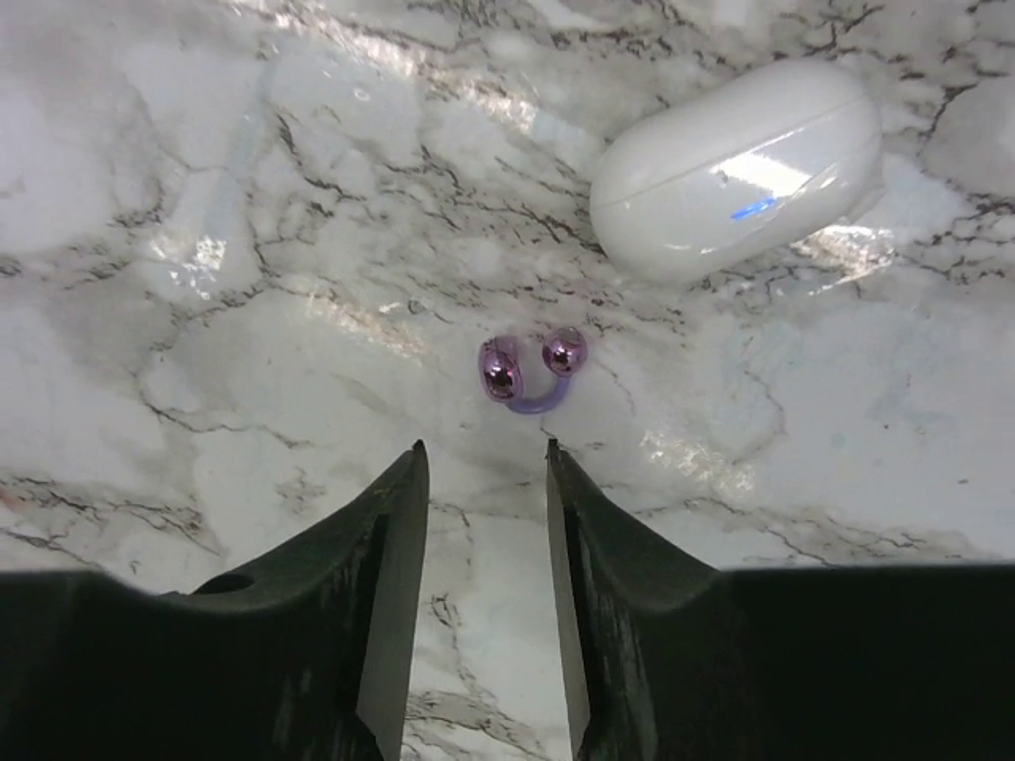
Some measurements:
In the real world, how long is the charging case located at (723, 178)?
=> 2.6 inches
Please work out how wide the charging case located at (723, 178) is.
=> 1.5 inches
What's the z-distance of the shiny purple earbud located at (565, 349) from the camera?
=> 6.8 inches
